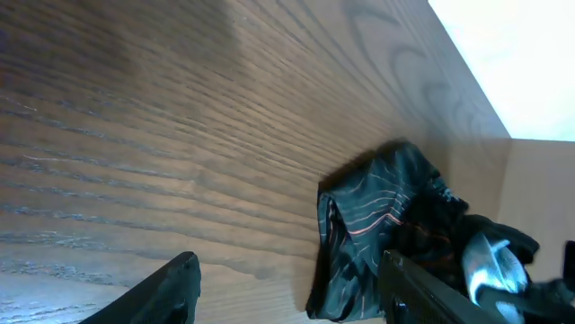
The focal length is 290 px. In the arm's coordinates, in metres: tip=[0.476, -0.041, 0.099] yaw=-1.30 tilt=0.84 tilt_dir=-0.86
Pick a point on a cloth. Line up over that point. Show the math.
Cloth: at (392, 208)
Spot straight below the gripper: (158, 201)
Gap right in the image ≈ 0.250 m
Gap up in the image ≈ -0.050 m
Image right, in the arm's axes = (cos(yaw), sin(yaw)) = (cos(-1.30), sin(-1.30)) = (0.267, -0.964)
Image up, in the arm's axes = (-sin(yaw), cos(yaw)) = (0.964, 0.267)
Move = gap right × image right + gap up × image up = 0.250 × (0.267, -0.964) + (-0.050) × (0.964, 0.267) = (0.019, -0.254) m
Target = tip + move = (0.476, -0.041) + (0.019, -0.254) = (0.495, -0.295) m
Distance to move = √(0.019² + (-0.254)²) = 0.255 m
Lined up before the move (within 0.02 m)? 0.255 ≥ 0.02, so no
